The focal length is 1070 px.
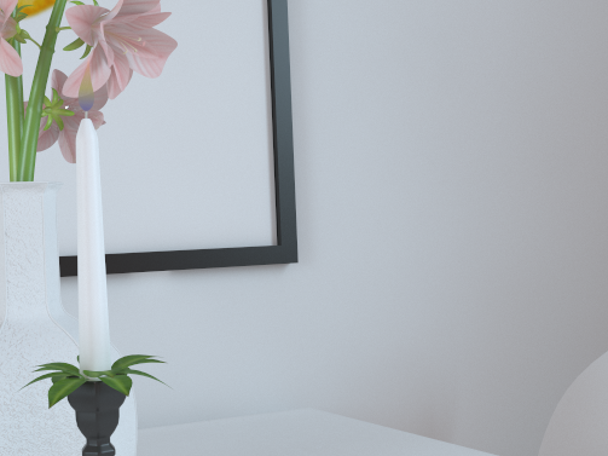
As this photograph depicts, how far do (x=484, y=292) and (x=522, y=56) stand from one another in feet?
1.03

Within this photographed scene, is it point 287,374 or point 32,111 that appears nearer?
point 32,111

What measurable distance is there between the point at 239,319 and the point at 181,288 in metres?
0.08

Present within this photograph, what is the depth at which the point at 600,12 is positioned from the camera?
1.50m

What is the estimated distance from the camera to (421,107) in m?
1.34

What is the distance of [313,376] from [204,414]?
14 centimetres

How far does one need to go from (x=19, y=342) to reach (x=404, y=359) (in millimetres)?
747

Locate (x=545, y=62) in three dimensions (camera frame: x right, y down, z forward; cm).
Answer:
(32, -22, 145)

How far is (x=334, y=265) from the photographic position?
4.16 ft

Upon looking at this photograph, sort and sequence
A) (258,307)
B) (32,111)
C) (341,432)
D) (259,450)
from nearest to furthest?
(32,111), (259,450), (341,432), (258,307)

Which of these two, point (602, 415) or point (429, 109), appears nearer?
point (602, 415)

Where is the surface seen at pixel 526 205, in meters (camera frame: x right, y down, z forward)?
(0.29, -0.03, 1.43)

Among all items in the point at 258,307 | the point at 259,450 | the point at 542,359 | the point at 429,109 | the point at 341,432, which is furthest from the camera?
the point at 542,359

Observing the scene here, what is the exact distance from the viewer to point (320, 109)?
1.26 meters

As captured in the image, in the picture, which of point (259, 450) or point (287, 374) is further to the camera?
point (287, 374)

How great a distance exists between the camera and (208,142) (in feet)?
3.85

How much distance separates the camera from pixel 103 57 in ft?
2.15

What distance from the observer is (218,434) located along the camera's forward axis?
3.50ft

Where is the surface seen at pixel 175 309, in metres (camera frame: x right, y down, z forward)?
(-0.14, 0.09, 1.16)

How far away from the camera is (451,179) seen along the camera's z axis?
136cm

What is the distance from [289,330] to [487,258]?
304 mm

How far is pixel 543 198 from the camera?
1.44 m

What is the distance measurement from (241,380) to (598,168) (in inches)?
23.9
